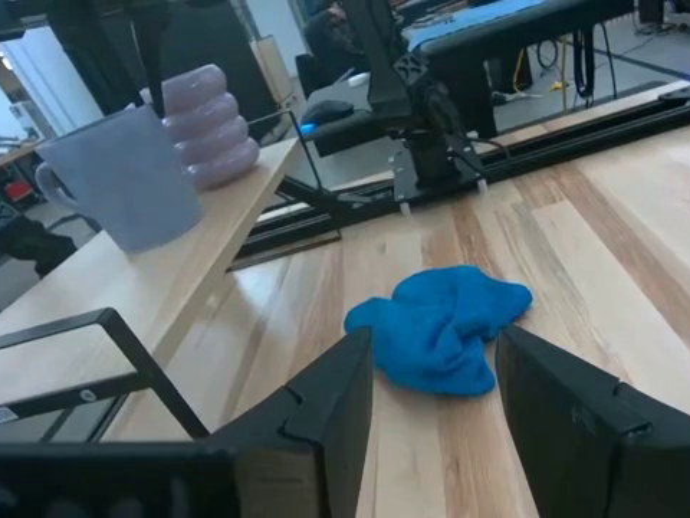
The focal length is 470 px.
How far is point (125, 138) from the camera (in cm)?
33.8
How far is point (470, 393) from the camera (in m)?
0.328
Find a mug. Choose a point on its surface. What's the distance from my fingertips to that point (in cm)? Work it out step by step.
Where the fingertips would meet: at (434, 340), depth ≈ 10.9 cm
Mug: at (111, 170), depth ≈ 34.0 cm
Ahead = object depth − fingertip depth = 34.0 − 10.9 = 23.1 cm
Right of the fingertips ≈ -21.5 cm
Down from the fingertips ≈ -8.5 cm
Straight-line distance = √(ahead² + right² + down²) = √(23.1² + (-21.5)² + (-8.5)²) = 32.7 cm
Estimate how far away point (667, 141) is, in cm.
57.3
